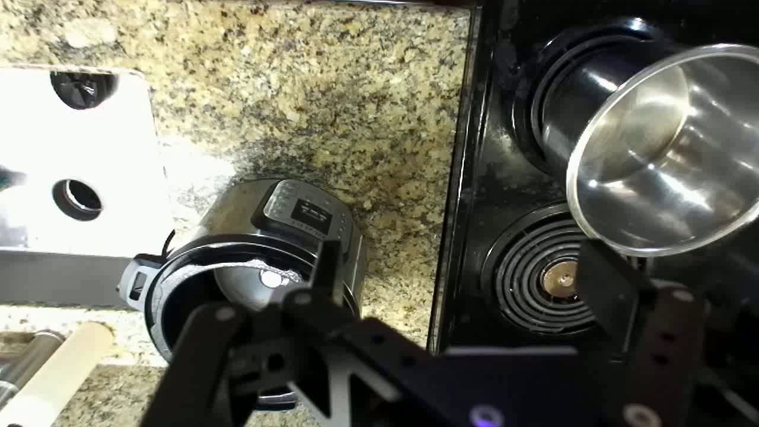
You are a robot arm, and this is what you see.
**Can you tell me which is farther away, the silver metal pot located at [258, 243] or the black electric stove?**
The black electric stove.

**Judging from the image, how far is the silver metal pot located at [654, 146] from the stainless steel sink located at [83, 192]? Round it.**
Around 94 cm.

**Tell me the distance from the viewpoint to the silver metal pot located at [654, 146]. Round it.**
Around 50 cm.

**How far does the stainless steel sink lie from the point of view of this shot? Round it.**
Around 83 cm.

